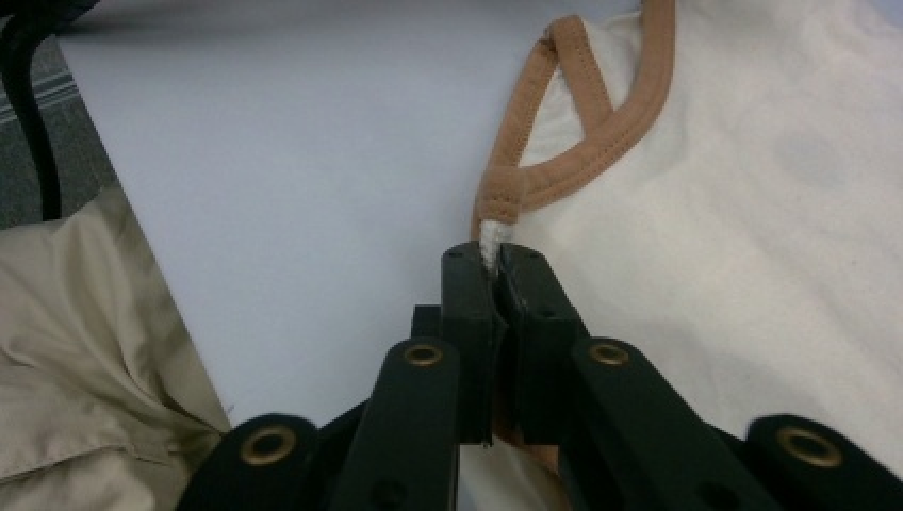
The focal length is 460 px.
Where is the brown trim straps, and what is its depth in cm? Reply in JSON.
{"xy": [595, 137], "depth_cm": 15.3}
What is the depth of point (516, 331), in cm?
8.0
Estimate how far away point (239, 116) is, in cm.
16.4
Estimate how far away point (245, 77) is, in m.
0.172
